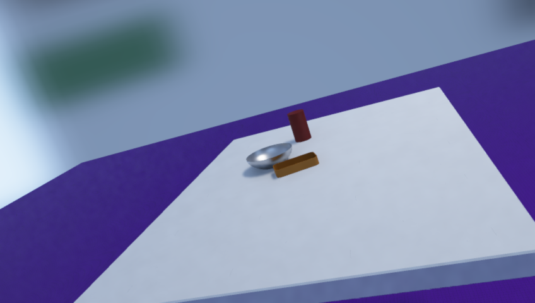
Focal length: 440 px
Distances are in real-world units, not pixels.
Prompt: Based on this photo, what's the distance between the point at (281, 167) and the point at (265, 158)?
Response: approx. 10 cm

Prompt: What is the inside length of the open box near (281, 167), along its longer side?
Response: approx. 9 cm

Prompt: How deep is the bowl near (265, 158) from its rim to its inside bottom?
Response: approx. 2 cm

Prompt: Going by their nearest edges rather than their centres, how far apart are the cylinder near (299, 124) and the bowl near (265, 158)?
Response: approx. 9 cm

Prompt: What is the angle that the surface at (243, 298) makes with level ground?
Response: approx. 90 deg

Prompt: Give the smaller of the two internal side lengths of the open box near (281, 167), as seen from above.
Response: approx. 4 cm

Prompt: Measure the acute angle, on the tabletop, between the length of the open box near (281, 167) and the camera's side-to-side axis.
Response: approx. 7 deg

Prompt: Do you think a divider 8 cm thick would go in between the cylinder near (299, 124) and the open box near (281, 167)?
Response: yes

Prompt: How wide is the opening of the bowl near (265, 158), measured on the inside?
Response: approx. 10 cm

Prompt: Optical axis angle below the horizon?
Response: approx. 14 deg

